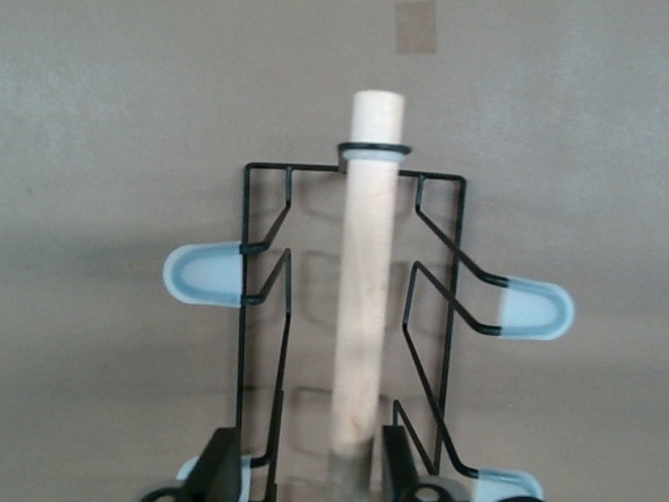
Which one's further back, pixel [439, 497] or pixel [267, 479]?
Answer: Pixel [267, 479]
Pixel [261, 377] — depth? (Unit: metres)
Answer: About 0.322 m
So how far away from us is pixel [306, 377] in this picture? (Unit: metres)
Answer: About 0.322 m
